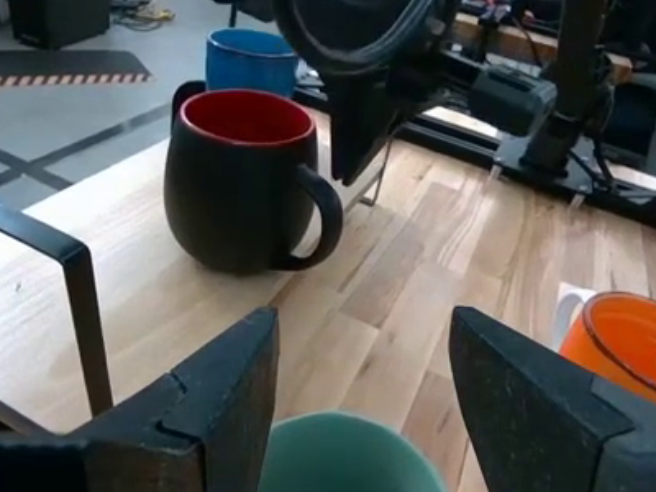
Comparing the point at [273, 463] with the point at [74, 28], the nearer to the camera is the point at [273, 463].
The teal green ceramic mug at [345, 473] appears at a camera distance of 0.239m.
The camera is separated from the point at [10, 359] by 0.285m.
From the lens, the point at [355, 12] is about 0.212m away.
